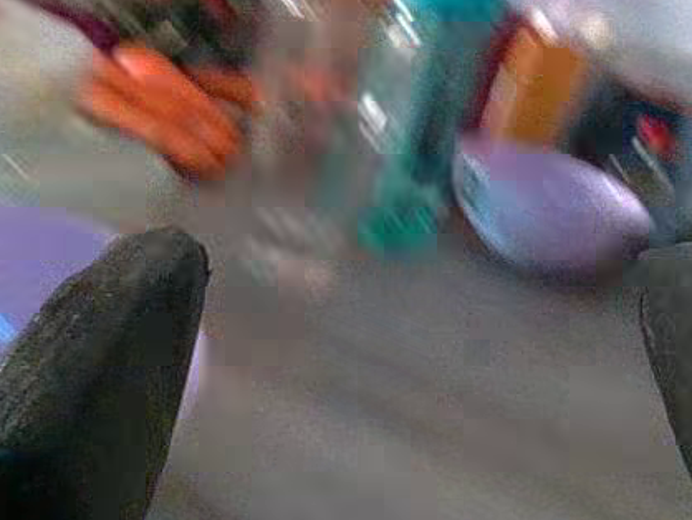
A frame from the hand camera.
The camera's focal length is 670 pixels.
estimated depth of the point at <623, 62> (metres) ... 0.52
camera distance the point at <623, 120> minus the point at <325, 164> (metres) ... 0.18
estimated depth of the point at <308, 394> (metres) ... 0.28
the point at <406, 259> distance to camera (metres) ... 0.42
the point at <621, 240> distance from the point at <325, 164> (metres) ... 0.22
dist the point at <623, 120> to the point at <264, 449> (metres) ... 0.40
